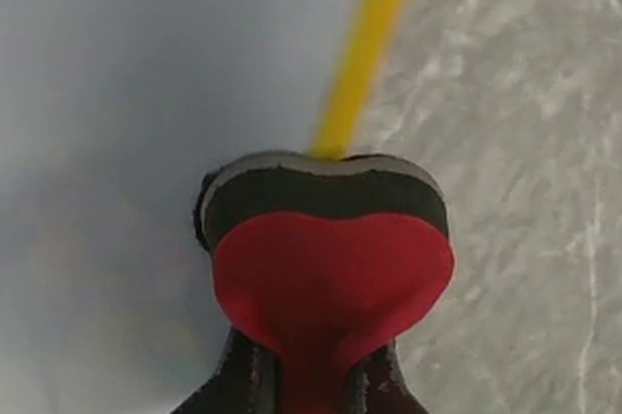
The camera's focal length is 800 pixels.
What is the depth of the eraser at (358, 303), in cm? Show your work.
Physical size ~ 3.2 cm
Edges: (247, 337), (452, 275)
Size in the image = sqrt((452 - 247)**2 + (337 - 275)**2) = 214 px
Depth = focal length * physical size / size in the image = 800 * 3.2 / 214 = 12.0 cm
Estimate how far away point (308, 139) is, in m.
0.300
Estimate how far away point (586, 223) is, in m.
0.396
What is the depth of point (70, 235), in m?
0.255
